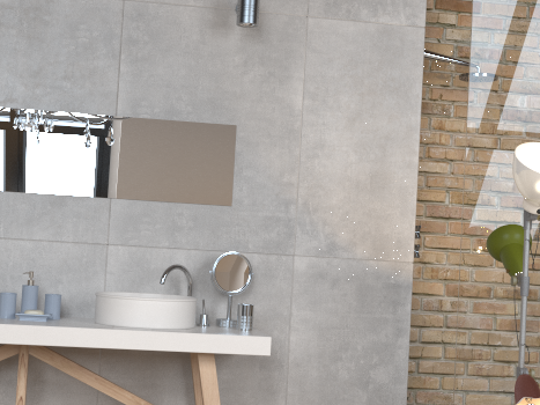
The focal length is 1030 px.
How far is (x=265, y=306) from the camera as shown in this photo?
15.6 feet

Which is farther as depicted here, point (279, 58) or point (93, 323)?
point (279, 58)

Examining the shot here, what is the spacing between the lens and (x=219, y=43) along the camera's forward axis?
478 cm

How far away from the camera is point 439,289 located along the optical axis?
211 inches

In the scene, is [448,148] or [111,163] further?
[448,148]

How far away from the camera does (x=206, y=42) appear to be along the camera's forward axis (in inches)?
188

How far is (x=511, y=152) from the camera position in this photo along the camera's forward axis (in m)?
4.33

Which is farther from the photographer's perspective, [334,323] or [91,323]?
[334,323]

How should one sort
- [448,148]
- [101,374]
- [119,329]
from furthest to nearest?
[448,148], [101,374], [119,329]

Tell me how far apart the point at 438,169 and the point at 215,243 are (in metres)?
1.34

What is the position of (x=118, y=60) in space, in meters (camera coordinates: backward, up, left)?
(-4.70, 0.65, 0.70)

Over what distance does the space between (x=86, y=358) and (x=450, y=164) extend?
2130 mm

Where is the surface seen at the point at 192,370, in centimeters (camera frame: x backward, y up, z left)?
(-462, -76, 35)

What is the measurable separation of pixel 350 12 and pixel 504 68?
2.91 feet

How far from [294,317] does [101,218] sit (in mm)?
1006

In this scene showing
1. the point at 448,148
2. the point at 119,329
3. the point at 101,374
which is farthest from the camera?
the point at 448,148

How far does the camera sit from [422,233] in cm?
535

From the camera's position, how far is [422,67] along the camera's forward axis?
16.2 ft

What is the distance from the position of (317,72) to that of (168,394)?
1651 millimetres

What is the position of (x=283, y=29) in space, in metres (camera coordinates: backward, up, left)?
(-4.83, 0.81, -0.06)

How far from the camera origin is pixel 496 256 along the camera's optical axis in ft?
13.6

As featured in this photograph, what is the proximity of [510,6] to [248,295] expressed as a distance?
173 centimetres

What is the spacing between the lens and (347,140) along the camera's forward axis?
192 inches
